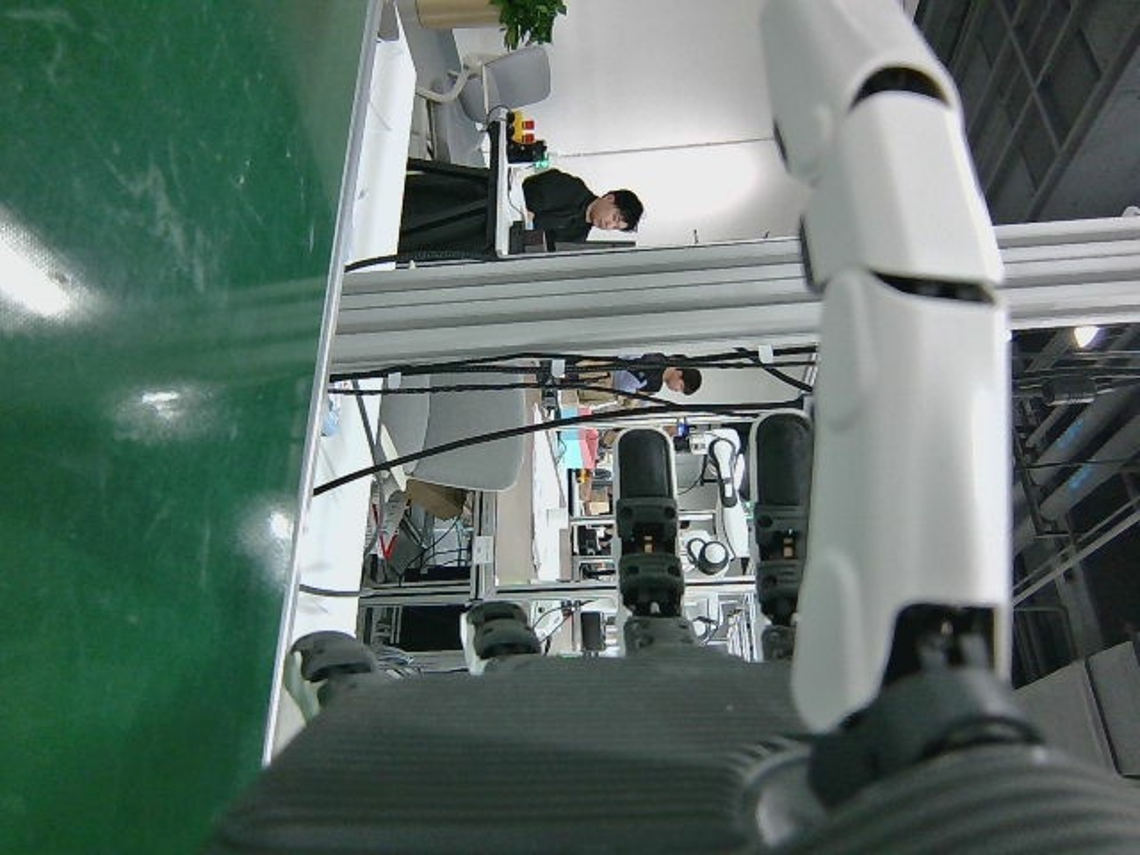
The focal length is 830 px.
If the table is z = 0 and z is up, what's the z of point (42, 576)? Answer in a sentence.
Its height is 0.000 m.
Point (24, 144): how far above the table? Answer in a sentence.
It's 0.000 m up.
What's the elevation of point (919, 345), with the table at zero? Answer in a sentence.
It's 0.152 m up.
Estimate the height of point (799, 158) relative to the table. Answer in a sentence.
Its height is 0.146 m.
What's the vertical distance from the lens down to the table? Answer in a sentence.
It's 0.122 m up.
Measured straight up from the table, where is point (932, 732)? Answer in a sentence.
Its height is 0.148 m.
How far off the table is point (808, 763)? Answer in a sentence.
It's 0.139 m up.
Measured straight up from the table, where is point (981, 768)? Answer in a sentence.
Its height is 0.150 m.
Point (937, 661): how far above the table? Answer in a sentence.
Its height is 0.151 m.
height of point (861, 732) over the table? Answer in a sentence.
It's 0.144 m up.
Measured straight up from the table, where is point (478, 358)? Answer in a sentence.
It's 0.044 m up.
